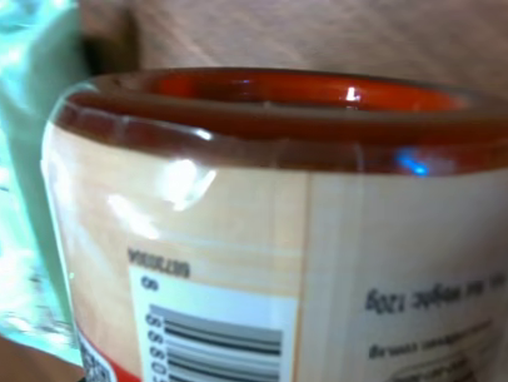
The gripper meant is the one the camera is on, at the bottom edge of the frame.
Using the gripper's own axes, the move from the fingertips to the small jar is 0.2 centimetres right, 5.5 centimetres up and 3.2 centimetres back.
